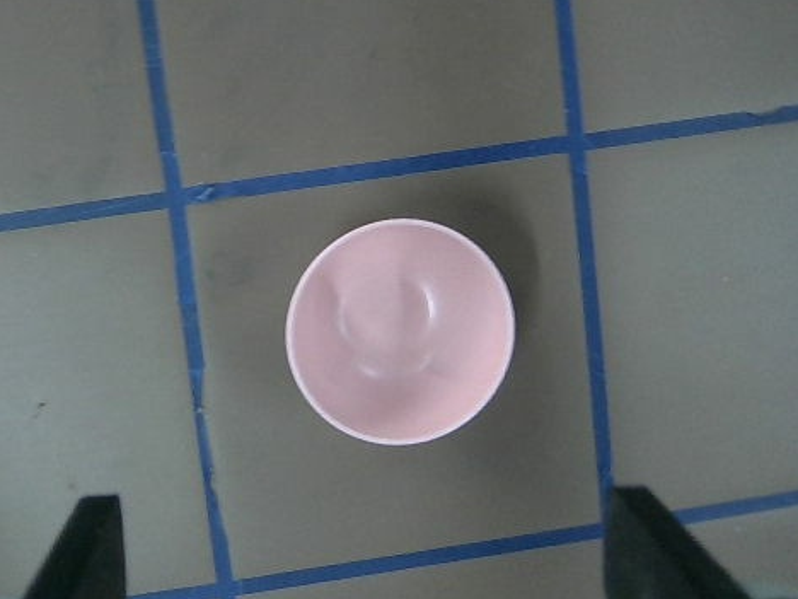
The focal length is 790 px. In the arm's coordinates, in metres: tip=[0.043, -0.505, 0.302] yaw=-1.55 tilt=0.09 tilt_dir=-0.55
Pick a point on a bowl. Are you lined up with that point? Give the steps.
Bowl: at (401, 328)
Spot straight below the gripper: (302, 320)
Offset right in the picture ≈ 0.060 m
Offset up in the picture ≈ -0.011 m
Picture right, in the arm's axes = (cos(yaw), sin(yaw)) = (cos(-1.55), sin(-1.55)) = (0.021, -1.000)
Picture up, in the arm's axes = (-sin(yaw), cos(yaw)) = (1.000, 0.021)
Move = offset right × picture right + offset up × picture up = 0.060 × (0.021, -1.000) + (-0.011) × (1.000, 0.021) = (-0.010, -0.060) m
New position = tip + move = (0.043, -0.505) + (-0.010, -0.060) = (0.033, -0.565) m
Distance to move = √((-0.010)² + (-0.060)²) = 0.061 m
Lined up (within 0.02 m)? 0.061 ≥ 0.02, so no
